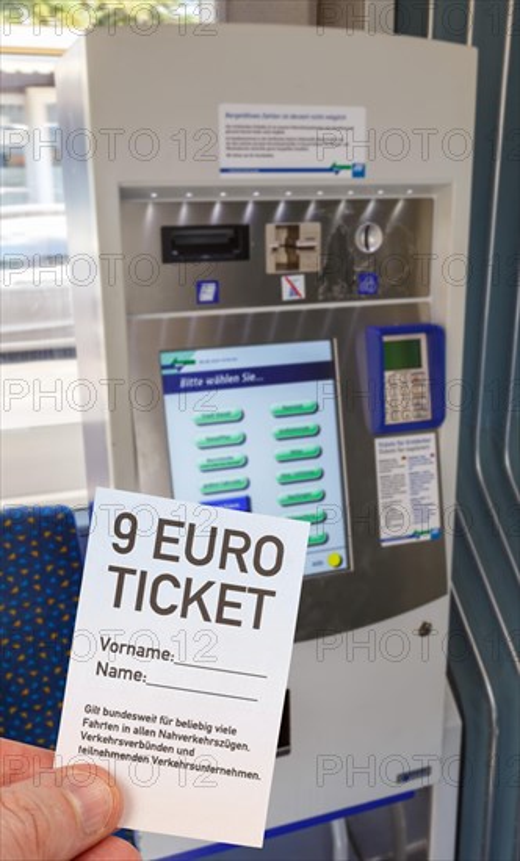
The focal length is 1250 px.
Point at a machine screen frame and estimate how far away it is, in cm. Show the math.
Pixel: (326, 440)
Edges: (207, 346), (351, 569)
Size in pixels = √((351 − 207)² + (569 − 346)²) = 265 px
Actual size ≈ 34.0 cm
Depth = focal length × actual size ÷ size in pixels = 1250 × 34.0 ÷ 265 = 160.4 cm
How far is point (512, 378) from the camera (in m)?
1.844
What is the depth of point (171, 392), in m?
1.503
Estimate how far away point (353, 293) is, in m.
1.569
